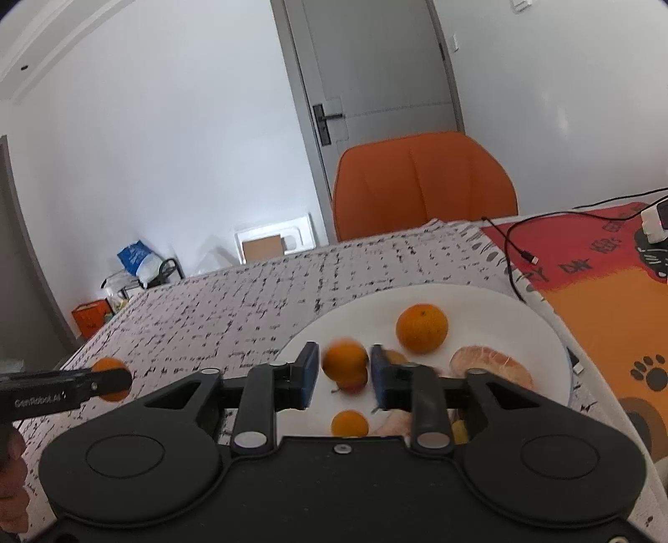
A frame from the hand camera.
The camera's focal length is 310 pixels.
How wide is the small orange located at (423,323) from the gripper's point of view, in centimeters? About 4 cm.
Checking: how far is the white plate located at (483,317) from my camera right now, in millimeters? 233 mm from the camera.
